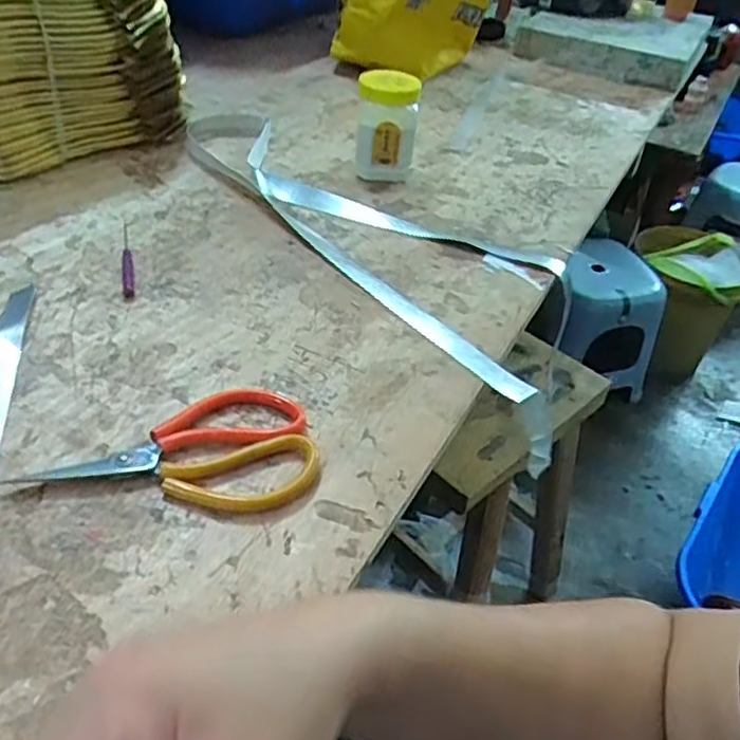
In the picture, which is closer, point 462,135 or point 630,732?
point 630,732

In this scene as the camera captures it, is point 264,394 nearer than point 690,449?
Yes

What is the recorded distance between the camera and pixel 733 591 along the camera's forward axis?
48.91 inches

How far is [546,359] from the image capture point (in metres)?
1.00

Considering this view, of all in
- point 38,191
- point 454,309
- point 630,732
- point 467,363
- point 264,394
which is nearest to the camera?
point 630,732

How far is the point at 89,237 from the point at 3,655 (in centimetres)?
42.7

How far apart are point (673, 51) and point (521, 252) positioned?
692 mm

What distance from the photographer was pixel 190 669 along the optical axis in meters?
0.20

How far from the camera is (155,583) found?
0.39m

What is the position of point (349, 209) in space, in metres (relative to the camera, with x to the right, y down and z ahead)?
(-0.023, -0.176, 0.755)

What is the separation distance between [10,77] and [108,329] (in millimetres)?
337

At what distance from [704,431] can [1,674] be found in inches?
61.12

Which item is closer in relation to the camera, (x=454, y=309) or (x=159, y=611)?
(x=159, y=611)

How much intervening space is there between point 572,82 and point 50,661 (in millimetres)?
1148

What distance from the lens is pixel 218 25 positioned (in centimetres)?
107.4

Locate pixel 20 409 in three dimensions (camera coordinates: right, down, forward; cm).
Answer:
(-24.8, 2.8, 48.6)

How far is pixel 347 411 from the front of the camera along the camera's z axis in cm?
51.2

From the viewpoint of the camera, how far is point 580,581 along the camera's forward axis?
1241 mm

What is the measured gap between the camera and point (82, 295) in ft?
1.94

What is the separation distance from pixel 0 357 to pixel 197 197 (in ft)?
1.03

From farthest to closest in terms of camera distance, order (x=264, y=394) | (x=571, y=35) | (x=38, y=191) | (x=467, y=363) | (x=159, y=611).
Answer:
(x=571, y=35) > (x=38, y=191) > (x=467, y=363) > (x=264, y=394) > (x=159, y=611)

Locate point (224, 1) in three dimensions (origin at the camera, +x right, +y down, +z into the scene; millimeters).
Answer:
(-224, -568, 1057)

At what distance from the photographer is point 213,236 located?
0.69 metres
